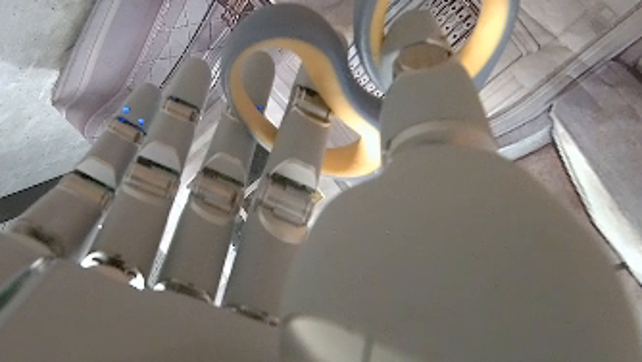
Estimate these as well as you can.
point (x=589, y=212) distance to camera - 0.590 m.
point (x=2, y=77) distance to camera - 0.814 m.
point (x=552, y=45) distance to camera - 0.557 m.
